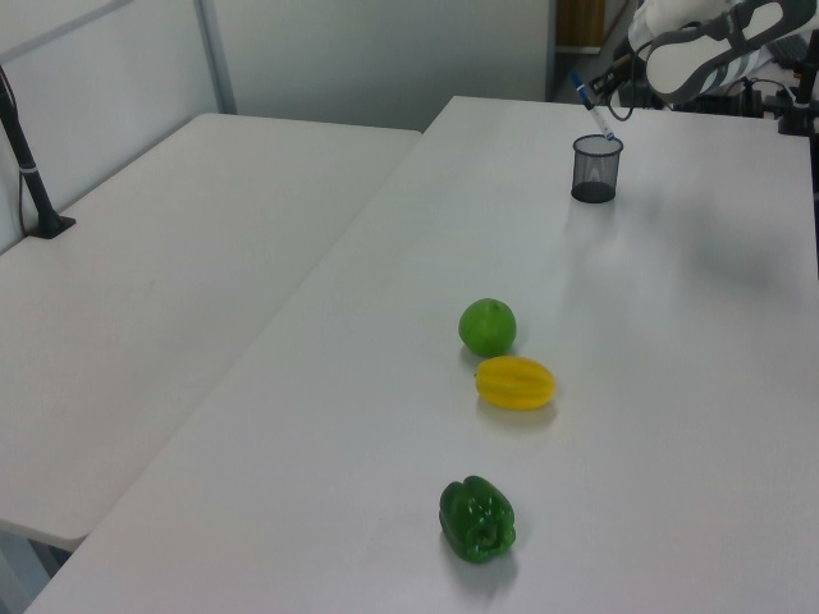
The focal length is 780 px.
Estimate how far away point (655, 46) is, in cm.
111.5
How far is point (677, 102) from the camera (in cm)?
113.4
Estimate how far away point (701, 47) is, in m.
1.055
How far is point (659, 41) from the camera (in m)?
1.112
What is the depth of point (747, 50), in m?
1.014
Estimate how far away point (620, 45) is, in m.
1.284
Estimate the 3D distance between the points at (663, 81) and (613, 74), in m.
0.210
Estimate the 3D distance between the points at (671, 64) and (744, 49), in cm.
10.3
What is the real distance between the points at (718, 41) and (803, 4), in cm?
11.2
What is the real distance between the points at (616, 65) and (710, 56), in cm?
25.9
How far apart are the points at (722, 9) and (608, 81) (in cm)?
23.5
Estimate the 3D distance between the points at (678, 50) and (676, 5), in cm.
10.9
